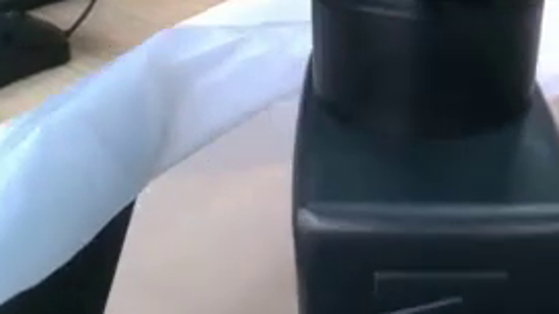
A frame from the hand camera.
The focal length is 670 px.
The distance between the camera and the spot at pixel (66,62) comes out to thirty-three centimetres.
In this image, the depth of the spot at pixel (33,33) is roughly thirty-two centimetres.
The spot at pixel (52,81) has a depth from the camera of thirty-one centimetres.
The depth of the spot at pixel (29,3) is thirty-eight centimetres.
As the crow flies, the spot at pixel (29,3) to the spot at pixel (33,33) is eight centimetres.
